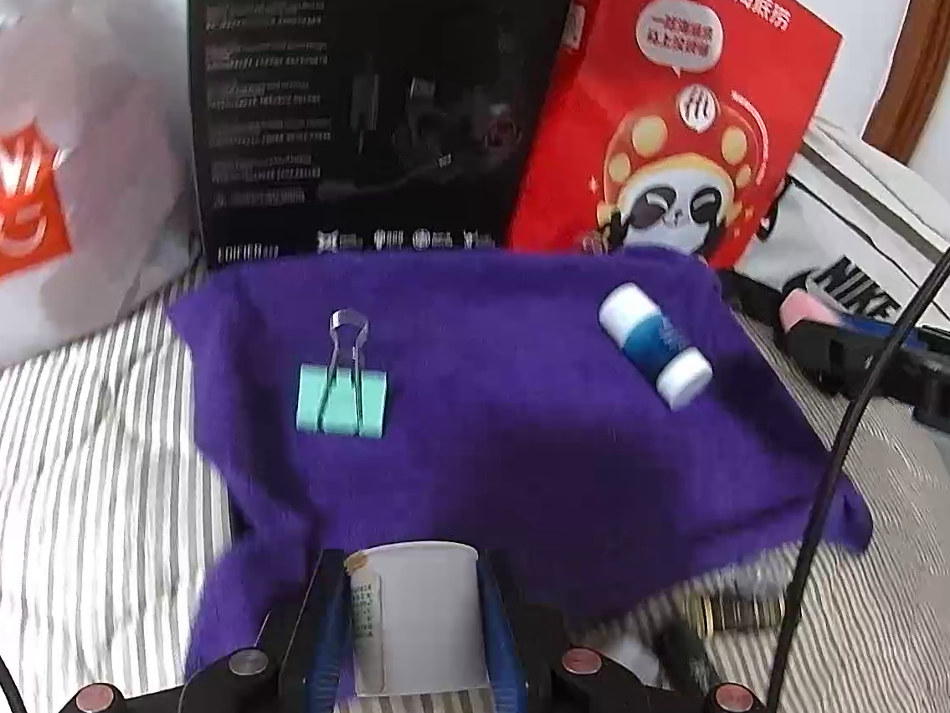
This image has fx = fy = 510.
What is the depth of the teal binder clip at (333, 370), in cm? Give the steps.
Actual size ≈ 4.0 cm
Edge pixels: (301, 368), (386, 375)
Apparent size = √((386 - 301)² + (375 - 368)²) = 85 px
Distance = focal length × actual size / apparent size = 510 × 4.0 / 85 = 24.0 cm
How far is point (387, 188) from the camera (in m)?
0.293
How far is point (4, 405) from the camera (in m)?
0.231
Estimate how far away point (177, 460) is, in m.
0.231
